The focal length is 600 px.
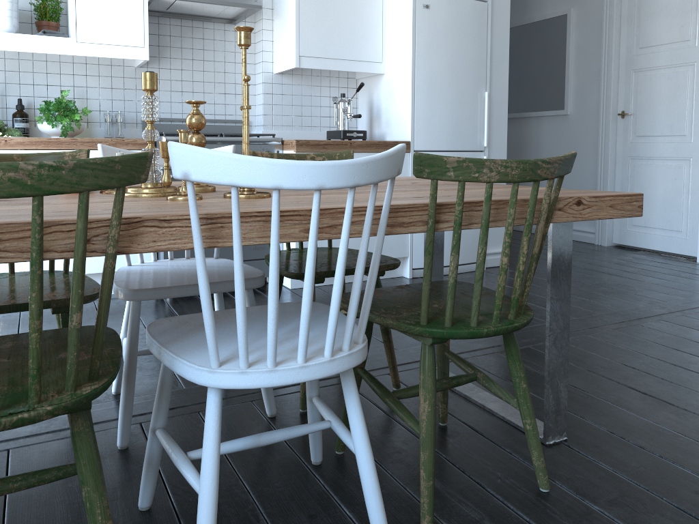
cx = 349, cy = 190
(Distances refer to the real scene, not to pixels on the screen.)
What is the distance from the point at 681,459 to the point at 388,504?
83 centimetres

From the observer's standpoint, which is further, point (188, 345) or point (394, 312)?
point (394, 312)

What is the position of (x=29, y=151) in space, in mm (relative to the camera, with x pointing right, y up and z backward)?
(-1650, 203, -3101)

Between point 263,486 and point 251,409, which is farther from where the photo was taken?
point 251,409

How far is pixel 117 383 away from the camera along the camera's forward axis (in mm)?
2009

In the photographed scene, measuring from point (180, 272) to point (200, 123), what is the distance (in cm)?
53

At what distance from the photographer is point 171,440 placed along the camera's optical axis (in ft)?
4.20

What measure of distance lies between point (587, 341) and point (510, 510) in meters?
1.37

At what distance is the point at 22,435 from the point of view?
1721 mm

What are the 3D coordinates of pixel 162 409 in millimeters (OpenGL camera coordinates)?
(-414, -486, -1334)

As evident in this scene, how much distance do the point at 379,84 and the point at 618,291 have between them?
1.99m

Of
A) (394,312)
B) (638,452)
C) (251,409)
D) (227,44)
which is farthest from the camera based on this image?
(227,44)

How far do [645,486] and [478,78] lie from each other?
291cm

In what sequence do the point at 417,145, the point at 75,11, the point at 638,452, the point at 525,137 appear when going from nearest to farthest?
1. the point at 638,452
2. the point at 75,11
3. the point at 417,145
4. the point at 525,137

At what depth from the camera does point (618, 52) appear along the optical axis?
5.08 metres

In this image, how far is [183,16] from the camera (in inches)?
153

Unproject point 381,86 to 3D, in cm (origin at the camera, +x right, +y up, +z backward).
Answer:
(22, 70, -408)

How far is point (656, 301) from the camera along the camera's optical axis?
3.30m

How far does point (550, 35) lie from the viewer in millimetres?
5657

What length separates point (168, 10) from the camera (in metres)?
3.77

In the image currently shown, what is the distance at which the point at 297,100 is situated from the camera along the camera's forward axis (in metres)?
4.16

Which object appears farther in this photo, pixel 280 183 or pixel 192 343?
pixel 192 343

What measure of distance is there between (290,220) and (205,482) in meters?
0.49
